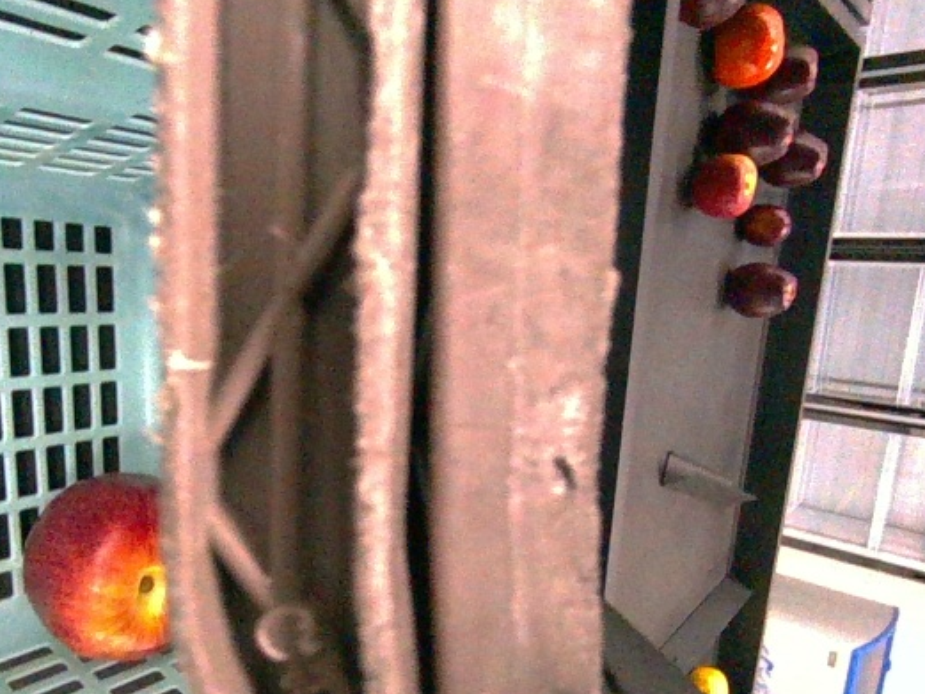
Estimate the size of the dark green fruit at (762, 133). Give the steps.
Actual span ≈ 8.7 cm
Edges: (720, 119), (791, 144)
Span in the image = √((791 - 720)² + (144 - 119)²) = 75 px
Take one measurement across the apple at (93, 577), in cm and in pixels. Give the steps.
Actual span ≈ 7.9 cm
Edges: (89, 479), (98, 658)
Span in the image = √((98 - 89)² + (658 - 479)²) = 179 px
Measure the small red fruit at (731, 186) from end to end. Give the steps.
Actual span ≈ 7.1 cm
Edges: (691, 186), (755, 186)
Span in the image = 755 - 691 = 64 px
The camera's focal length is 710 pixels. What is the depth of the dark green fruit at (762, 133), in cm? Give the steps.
Depth = focal length × actual span / span in the image = 710 × 8.7 / 75 = 82.4 cm
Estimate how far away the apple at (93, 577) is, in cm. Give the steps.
Depth = focal length × actual span / span in the image = 710 × 7.9 / 179 = 31.3 cm
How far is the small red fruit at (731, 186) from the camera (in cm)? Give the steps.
Depth = focal length × actual span / span in the image = 710 × 7.1 / 64 = 78.8 cm
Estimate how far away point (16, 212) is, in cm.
29.6
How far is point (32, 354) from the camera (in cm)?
31.5
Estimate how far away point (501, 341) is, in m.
0.078
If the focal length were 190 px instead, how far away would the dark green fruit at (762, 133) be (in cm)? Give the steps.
Depth = focal length × actual span / span in the image = 190 × 8.7 / 75 = 22.0 cm
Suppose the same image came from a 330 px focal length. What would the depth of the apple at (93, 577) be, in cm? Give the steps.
Depth = focal length × actual span / span in the image = 330 × 7.9 / 179 = 14.6 cm
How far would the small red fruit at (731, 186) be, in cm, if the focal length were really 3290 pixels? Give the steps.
Depth = focal length × actual span / span in the image = 3290 × 7.1 / 64 = 365.0 cm
